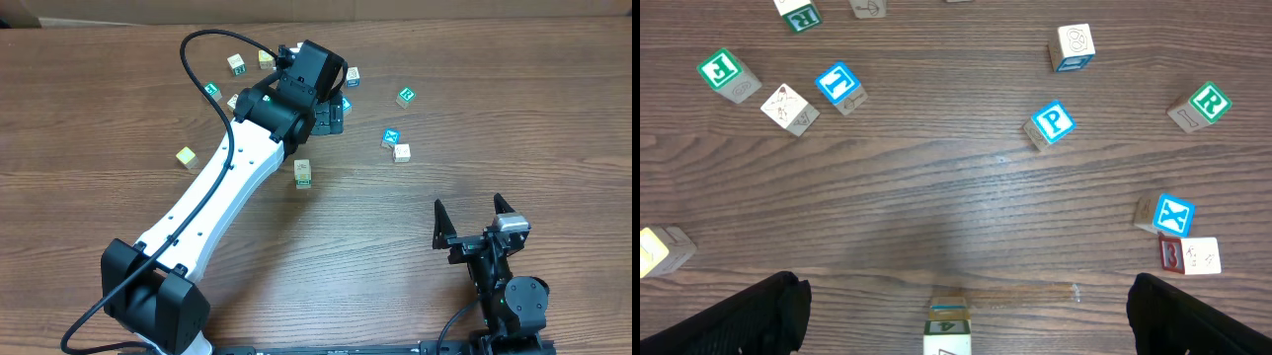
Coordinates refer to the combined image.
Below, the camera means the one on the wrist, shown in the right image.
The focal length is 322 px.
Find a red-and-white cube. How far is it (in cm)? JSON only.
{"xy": [1192, 256], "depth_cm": 26.5}
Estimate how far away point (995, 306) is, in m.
0.285
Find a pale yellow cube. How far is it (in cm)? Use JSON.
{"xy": [660, 249], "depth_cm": 25.5}
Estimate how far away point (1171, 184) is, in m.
0.303
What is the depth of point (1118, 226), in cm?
29.7
